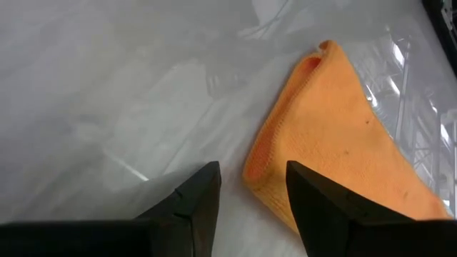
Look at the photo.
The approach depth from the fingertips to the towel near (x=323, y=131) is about 5.4 cm.
